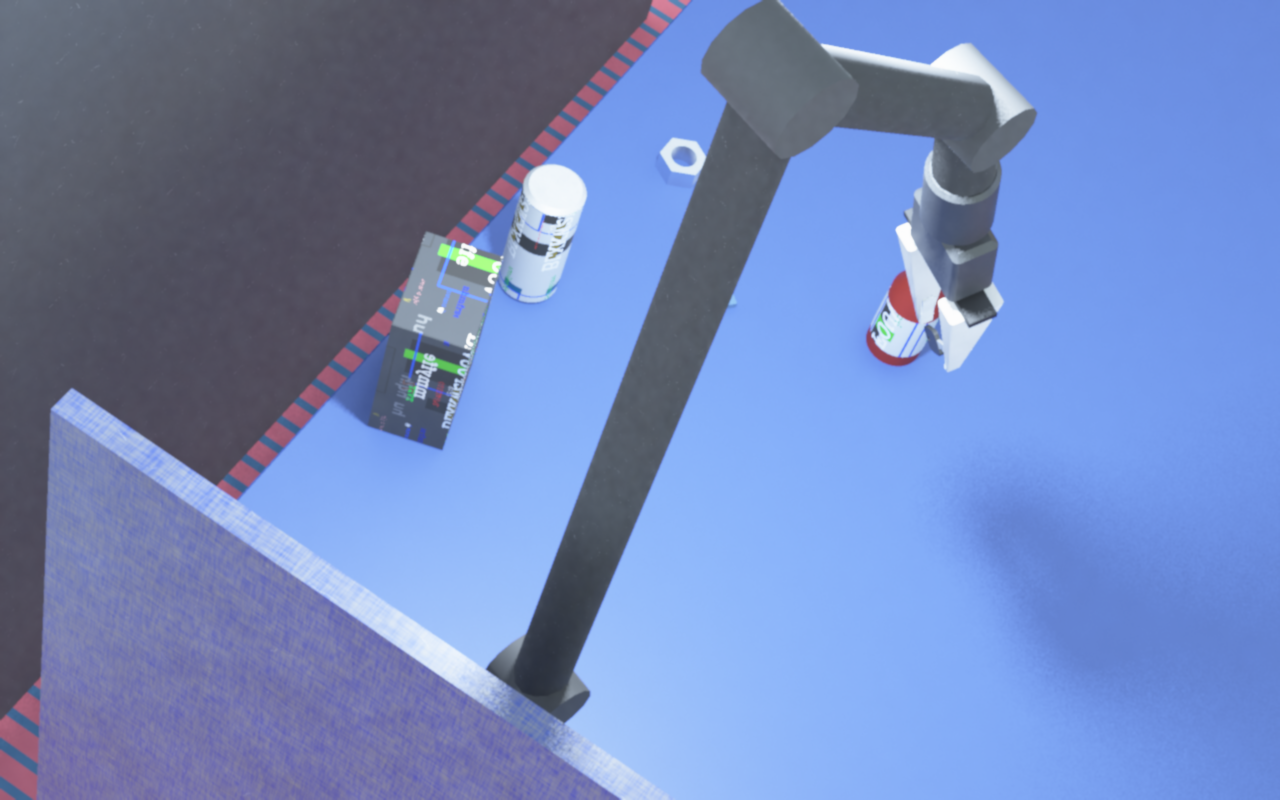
Check if the can at pixel (541,232) is closer to camera than the key at pixel (934,340). Return a boolean.
false
Which of the nut at pixel (684,154) and the box at pixel (434,340) is at the greater distance from the camera?
the nut
Determine whether the point at (890,161) is positioned at a distance of less than 1.2 m from the camera. Return a boolean.
false
Taking the point at (661,420) as the reference, how far behind it is the point at (348,356) in depth?
1.77 m
Guess how far the point at (523,276) is from the lens.
2.11 m
I want to know how far the point at (645,392) is from the camera.
1.41 m
How far back from the lens is the point at (567,215)?
2.04 m
